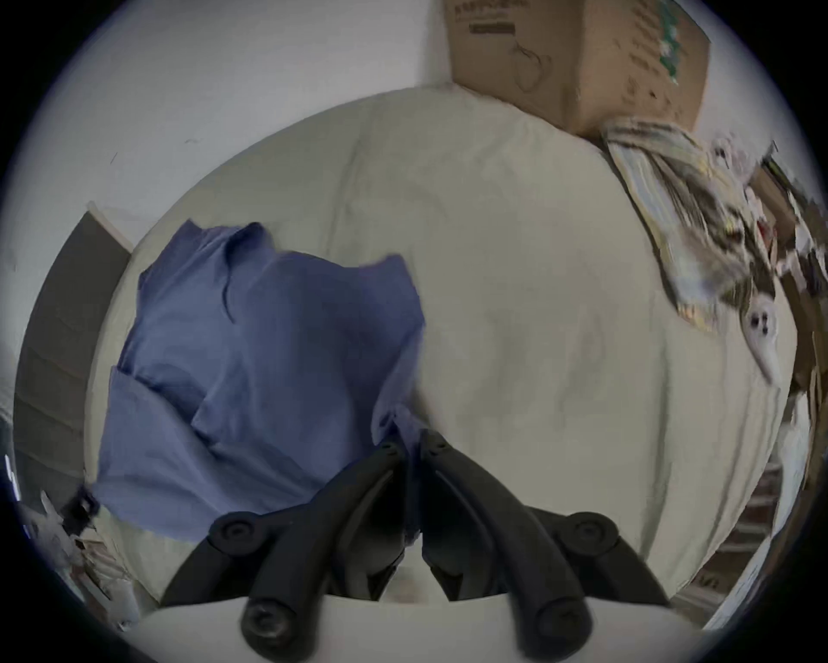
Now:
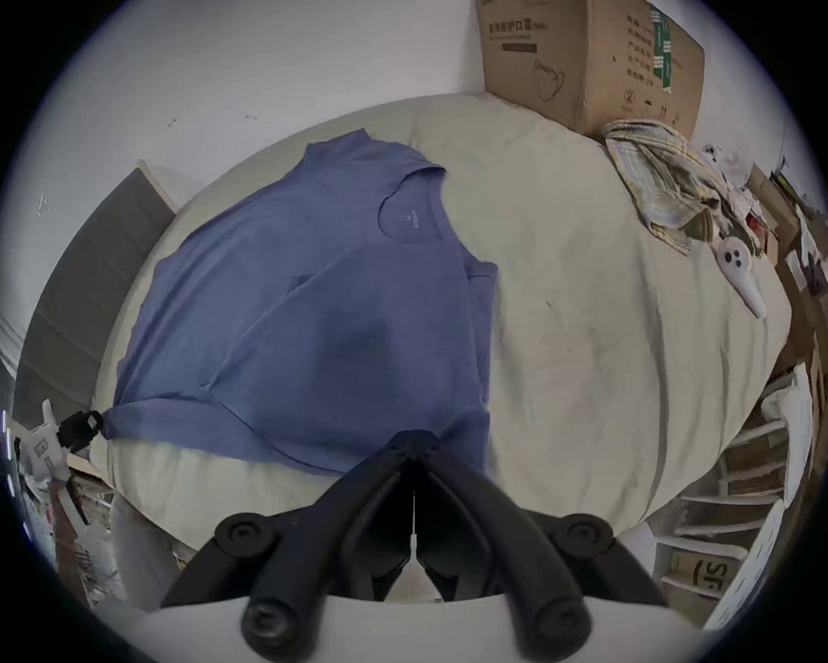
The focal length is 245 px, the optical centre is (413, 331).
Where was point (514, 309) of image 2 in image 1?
hidden
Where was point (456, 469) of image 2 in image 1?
on the gripper
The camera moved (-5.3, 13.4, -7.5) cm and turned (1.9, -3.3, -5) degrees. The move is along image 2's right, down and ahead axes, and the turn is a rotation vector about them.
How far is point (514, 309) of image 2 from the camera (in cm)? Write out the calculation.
Same point in image 1: hidden, so can't triangulate
Estimated depth ~ 16.9 cm
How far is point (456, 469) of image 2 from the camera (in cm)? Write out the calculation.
Same point in image 1: it moves with the camera, so can't triangulate
Estimated depth ~ 7.5 cm
